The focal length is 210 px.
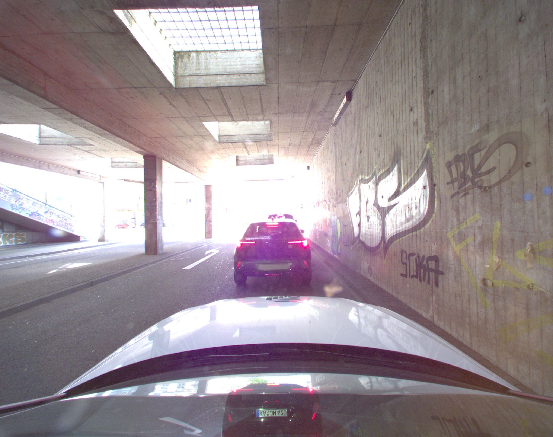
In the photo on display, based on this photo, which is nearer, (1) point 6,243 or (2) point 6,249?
(2) point 6,249

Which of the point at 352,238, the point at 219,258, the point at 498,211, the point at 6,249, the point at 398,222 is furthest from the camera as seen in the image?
the point at 6,249

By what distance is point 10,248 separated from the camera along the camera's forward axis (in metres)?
11.7

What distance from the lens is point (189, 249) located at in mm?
10241

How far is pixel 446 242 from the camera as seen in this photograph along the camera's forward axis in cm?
255

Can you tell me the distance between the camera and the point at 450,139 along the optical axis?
2.48 meters

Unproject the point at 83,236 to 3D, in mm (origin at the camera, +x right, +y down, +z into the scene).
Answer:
(-15022, 1453, 15805)

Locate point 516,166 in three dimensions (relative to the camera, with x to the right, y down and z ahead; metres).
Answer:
(2.04, -0.43, 1.78)

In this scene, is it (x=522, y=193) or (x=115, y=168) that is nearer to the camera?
(x=522, y=193)

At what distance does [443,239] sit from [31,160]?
17.9 meters

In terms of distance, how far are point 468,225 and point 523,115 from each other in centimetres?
107

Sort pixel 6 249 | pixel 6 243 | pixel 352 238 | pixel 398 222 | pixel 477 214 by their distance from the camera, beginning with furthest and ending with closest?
1. pixel 6 243
2. pixel 6 249
3. pixel 352 238
4. pixel 398 222
5. pixel 477 214

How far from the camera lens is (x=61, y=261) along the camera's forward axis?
822 centimetres

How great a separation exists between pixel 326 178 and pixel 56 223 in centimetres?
1788

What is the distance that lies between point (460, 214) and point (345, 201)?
4032 mm

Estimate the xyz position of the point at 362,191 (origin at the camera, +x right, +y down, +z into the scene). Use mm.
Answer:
(2020, -632, 5076)

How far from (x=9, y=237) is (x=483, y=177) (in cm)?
2190

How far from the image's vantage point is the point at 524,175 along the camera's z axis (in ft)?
5.71

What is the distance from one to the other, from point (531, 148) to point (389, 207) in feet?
7.42

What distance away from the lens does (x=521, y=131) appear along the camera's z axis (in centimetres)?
174

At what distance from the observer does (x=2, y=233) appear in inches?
495

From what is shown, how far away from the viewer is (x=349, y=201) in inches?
234
